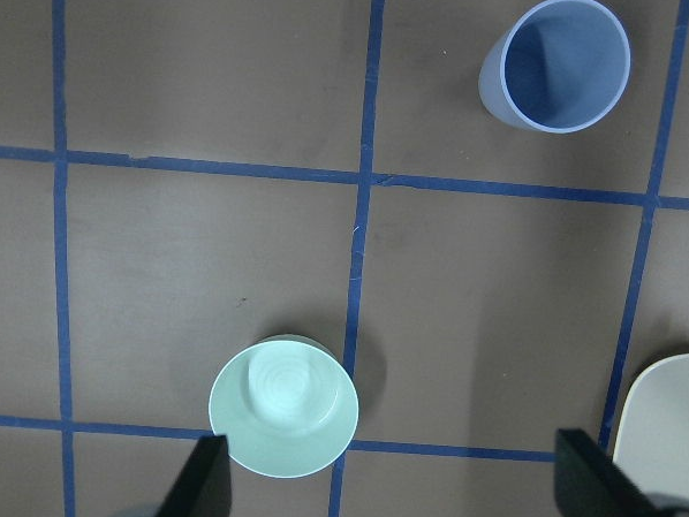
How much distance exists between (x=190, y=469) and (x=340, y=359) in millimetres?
346

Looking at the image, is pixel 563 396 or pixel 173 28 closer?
pixel 173 28

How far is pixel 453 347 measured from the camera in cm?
46.6

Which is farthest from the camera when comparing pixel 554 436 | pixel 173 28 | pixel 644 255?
pixel 554 436

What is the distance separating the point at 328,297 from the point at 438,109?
0.178m

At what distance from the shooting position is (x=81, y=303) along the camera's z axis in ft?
1.501

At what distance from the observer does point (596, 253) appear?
44.9 centimetres

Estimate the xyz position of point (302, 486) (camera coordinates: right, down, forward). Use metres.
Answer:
(-0.039, 0.209, 0.495)

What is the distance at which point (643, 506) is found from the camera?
110 millimetres

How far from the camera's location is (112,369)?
470mm

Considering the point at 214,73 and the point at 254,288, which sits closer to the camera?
the point at 214,73

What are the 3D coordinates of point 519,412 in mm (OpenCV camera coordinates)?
(156, 138, 479)

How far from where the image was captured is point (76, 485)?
0.495 metres

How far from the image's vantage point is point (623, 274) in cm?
45.3

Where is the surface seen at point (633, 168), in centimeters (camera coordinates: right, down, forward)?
(23.6, -7.3, 43.4)

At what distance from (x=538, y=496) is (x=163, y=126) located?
1.528 ft

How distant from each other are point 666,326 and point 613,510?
415 millimetres

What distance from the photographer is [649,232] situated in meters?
0.445

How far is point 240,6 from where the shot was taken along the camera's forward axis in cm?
40.7

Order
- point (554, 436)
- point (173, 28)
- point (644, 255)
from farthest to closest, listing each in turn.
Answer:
point (554, 436)
point (644, 255)
point (173, 28)

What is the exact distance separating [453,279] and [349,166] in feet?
0.424

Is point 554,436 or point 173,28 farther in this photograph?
point 554,436

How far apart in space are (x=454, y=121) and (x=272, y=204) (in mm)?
161
